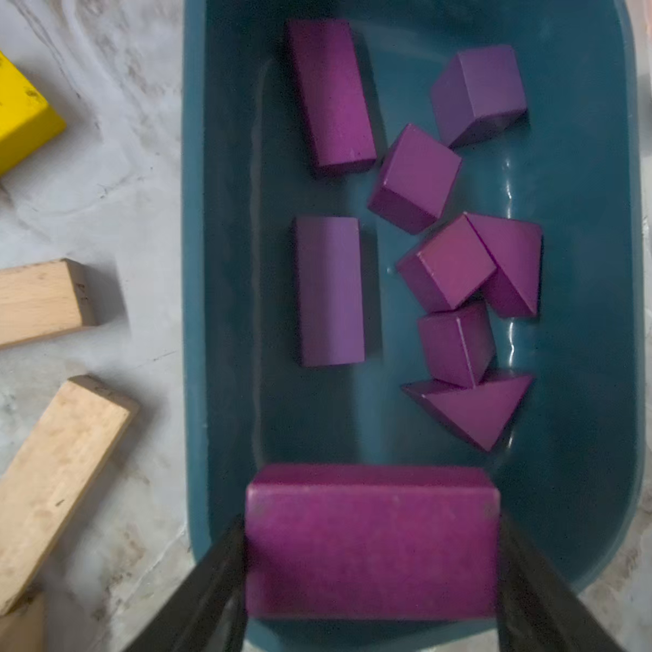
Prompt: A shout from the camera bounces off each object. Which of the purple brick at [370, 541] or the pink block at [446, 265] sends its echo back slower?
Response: the pink block

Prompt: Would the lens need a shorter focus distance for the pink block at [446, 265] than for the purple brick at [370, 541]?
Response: no

